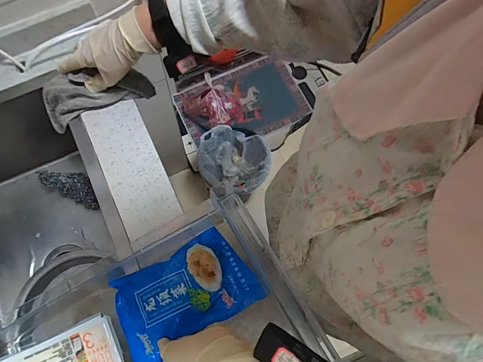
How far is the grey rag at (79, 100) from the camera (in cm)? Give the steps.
Edges: (48, 117), (147, 77)
True size ≈ 19.1 cm
Apparent size = √((147 − 48)² + (117 − 77)²) = 107 px
Focal length ≈ 290 px
Distance = focal length × true size / apparent size = 290 × 19.1 / 107 = 51.8 cm
